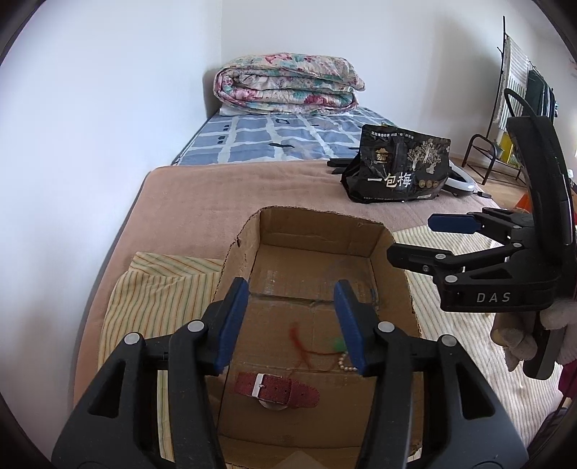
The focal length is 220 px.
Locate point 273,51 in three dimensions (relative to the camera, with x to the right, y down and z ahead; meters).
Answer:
(-0.104, -1.138, 1.105)

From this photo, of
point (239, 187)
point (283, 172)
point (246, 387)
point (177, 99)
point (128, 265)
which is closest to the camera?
point (246, 387)

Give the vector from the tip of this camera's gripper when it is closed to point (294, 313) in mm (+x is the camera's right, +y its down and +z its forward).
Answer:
(6, 56, 94)

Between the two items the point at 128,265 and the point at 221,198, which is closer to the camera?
the point at 128,265

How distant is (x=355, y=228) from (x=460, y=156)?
2372mm

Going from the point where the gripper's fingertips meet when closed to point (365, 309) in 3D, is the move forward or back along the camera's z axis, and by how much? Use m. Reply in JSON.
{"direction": "back", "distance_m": 0.042}

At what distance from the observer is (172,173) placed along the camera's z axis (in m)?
0.428

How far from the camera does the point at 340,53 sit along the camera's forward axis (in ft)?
3.751

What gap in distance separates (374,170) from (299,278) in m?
0.237

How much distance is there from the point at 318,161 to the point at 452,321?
44.0 centimetres

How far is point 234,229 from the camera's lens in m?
0.328

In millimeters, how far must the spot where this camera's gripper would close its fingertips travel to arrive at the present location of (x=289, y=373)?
111

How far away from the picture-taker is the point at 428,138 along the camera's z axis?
34.6 cm

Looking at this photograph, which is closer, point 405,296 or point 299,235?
point 405,296

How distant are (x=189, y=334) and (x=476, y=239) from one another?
19.38 inches

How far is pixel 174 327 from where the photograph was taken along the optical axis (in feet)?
0.648

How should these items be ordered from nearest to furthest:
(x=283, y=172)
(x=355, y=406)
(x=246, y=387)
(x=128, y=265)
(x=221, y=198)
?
(x=246, y=387), (x=355, y=406), (x=128, y=265), (x=221, y=198), (x=283, y=172)

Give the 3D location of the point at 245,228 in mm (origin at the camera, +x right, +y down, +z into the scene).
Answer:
(-47, 1, 237)

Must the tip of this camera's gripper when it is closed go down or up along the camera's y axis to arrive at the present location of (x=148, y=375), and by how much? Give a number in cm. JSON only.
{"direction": "down", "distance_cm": 1.9}

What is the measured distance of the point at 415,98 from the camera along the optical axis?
136.8cm

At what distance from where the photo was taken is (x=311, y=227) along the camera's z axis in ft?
0.905

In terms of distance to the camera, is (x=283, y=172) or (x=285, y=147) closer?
(x=283, y=172)

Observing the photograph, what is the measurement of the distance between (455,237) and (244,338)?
39.3 centimetres

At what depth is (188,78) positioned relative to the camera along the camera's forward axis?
1.996 feet

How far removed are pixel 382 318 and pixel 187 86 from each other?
855 millimetres

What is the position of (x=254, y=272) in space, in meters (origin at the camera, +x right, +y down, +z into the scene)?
(-0.041, 0.053, 0.258)

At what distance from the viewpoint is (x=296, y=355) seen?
0.189 m
